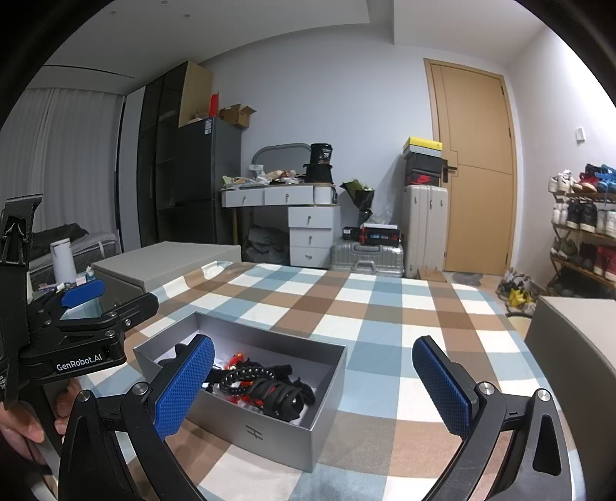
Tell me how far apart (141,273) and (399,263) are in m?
1.330

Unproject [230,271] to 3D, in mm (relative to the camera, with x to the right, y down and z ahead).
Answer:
(-223, 11, 598)

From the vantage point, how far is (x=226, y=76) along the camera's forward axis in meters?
1.951

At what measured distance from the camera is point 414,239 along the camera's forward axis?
1519 millimetres

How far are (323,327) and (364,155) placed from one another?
1947mm

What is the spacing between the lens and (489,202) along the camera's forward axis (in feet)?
5.607

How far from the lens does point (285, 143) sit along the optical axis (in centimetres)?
203.9

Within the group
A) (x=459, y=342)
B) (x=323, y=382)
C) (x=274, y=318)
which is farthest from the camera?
(x=274, y=318)

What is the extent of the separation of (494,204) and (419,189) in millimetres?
1028

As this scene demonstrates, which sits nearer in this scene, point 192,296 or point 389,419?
point 389,419

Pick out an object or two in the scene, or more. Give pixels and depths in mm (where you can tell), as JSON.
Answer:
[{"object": "checked desk", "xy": [385, 308], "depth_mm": 401}, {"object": "jewelry", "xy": [266, 385], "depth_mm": 171}, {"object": "open grey box", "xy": [327, 389]}]

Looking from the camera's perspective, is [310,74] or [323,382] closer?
[323,382]

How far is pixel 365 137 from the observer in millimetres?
1855

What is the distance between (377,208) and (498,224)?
1235mm

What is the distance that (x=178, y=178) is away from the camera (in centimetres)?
188.8

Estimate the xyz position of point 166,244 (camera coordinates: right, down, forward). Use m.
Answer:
(-0.554, -0.086, 0.764)

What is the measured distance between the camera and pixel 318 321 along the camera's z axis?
1.192 feet

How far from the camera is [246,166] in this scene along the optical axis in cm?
219.3
